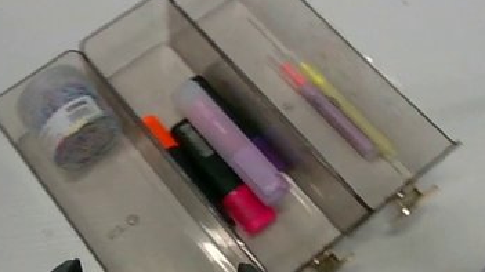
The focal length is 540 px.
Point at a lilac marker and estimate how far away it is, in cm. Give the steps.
Position in the image: (209, 119)
Opposite edges: (180, 87), (281, 198)
Span in the image = √((281 − 180)² + (198 − 87)²) = 150 px
Actual span ≈ 11.7 cm
Distance from the camera = focal length × actual span ÷ span in the image = 540 × 11.7 ÷ 150 = 42.1 cm
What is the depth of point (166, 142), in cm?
41.7
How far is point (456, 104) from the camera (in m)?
0.438
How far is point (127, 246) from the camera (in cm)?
40.5
